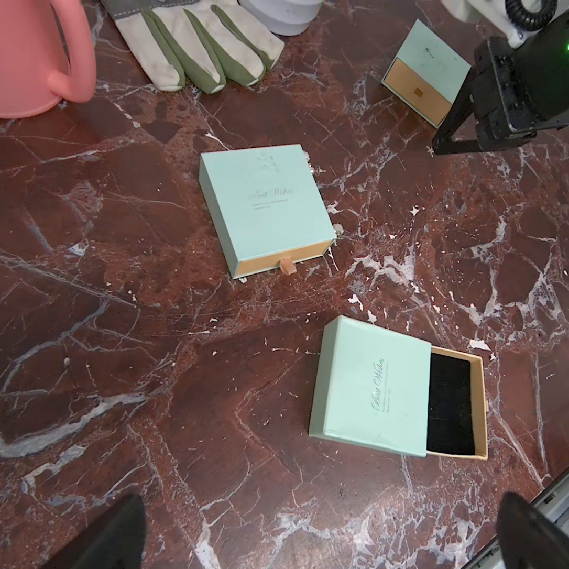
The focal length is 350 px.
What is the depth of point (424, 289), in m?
0.380
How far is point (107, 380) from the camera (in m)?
0.249
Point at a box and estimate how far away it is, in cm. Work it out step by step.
Pixel: (397, 398)
Opposite edges: (394, 451), (416, 338)
Size in pixels = sqrt((416 - 394)^2 + (451 - 338)^2) = 115 px
Actual size: about 9.2 cm
Distance = focal length * actual size / size in pixels = 350 * 9.2 / 115 = 28.0 cm
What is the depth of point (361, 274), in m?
0.355
